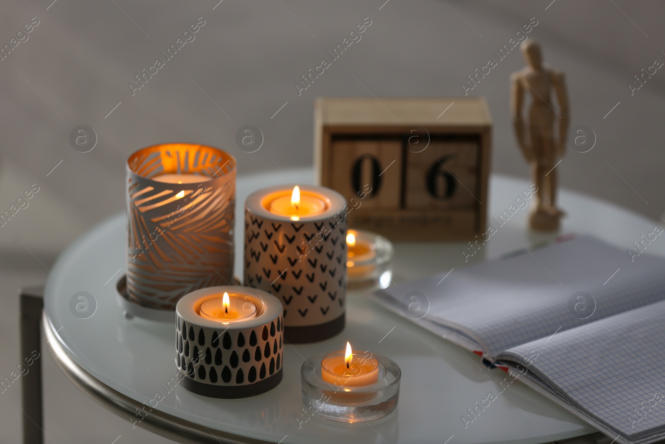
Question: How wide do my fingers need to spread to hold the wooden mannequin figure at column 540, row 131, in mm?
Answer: approx. 45 mm

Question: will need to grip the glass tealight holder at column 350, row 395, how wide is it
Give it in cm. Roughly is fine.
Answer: approx. 6 cm

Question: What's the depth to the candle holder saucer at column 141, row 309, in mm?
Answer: approx. 807 mm

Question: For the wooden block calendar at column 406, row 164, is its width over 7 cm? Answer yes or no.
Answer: yes

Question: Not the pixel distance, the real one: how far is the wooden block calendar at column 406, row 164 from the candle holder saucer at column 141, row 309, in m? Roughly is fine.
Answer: approx. 0.28 m

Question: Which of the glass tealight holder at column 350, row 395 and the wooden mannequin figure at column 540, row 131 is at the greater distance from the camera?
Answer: the wooden mannequin figure

